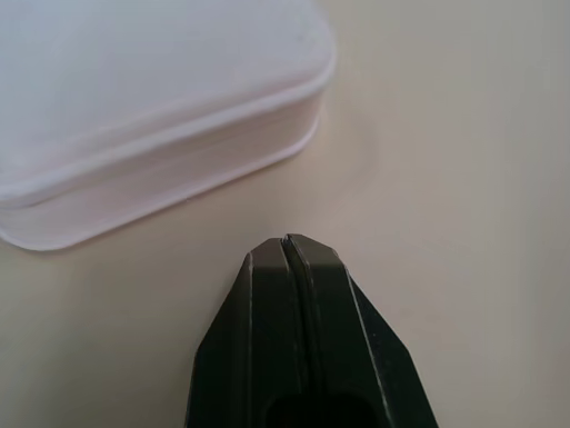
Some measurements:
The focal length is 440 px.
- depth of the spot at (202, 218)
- About 0.100m
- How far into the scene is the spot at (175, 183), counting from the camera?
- About 0.097m
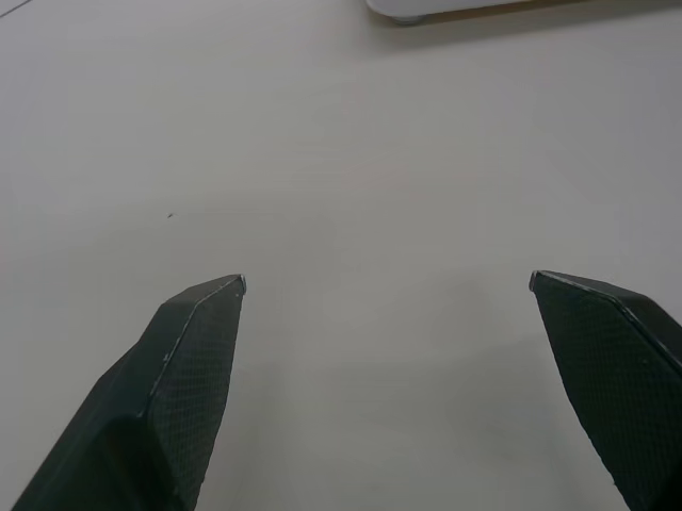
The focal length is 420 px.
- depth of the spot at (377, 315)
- About 0.114m
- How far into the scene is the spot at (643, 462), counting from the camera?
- About 0.065m
